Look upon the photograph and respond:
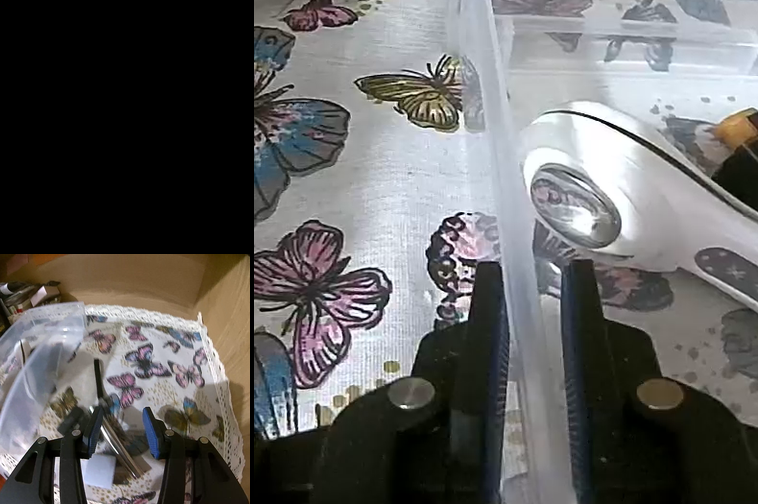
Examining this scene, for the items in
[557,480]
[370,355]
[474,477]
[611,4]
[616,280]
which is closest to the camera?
[474,477]

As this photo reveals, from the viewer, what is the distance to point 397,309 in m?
0.173

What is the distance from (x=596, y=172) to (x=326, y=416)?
0.335 ft

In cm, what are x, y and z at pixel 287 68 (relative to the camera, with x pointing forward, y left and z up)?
(21.1, 8.6, 6.9)

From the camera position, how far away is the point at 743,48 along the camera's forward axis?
10.07 inches

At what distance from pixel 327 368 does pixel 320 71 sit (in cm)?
11.7

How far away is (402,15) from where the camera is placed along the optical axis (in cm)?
23.2

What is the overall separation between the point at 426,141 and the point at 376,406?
139mm

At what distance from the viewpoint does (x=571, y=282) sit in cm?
11.2

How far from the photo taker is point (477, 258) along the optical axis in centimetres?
18.8

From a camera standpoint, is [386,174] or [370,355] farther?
[386,174]

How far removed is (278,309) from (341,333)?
0.83 inches

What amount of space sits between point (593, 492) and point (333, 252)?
12.9 cm

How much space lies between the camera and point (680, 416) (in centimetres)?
7.8

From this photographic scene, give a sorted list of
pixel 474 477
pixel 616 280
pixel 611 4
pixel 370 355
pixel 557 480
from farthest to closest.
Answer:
pixel 611 4
pixel 616 280
pixel 370 355
pixel 557 480
pixel 474 477

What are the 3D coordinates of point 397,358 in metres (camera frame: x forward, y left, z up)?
(0.165, 0.031, -0.031)

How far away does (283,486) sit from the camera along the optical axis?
0.073 metres

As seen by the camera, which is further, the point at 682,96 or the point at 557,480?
the point at 682,96

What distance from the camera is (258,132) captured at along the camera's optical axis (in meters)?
0.196

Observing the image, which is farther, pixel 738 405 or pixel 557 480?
pixel 738 405

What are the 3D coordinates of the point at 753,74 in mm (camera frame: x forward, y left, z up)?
(251, -117, 80)

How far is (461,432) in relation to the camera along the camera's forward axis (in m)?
0.080
